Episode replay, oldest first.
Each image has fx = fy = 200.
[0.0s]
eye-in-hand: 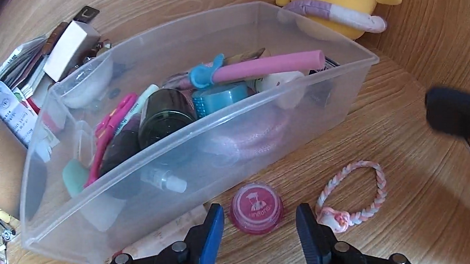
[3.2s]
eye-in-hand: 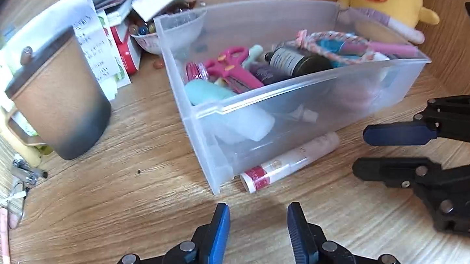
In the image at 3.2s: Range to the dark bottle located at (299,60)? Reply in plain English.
Around 13.7 cm.
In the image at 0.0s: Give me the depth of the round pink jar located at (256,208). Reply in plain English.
12.0 cm.
